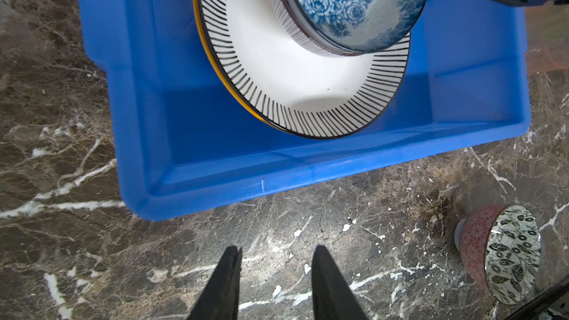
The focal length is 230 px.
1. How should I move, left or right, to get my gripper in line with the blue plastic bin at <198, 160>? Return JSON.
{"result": "left"}
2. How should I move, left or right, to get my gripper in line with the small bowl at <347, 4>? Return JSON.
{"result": "right"}
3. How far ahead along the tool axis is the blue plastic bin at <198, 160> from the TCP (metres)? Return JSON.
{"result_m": 0.119}
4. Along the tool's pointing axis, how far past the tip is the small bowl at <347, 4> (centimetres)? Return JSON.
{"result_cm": 16.0}
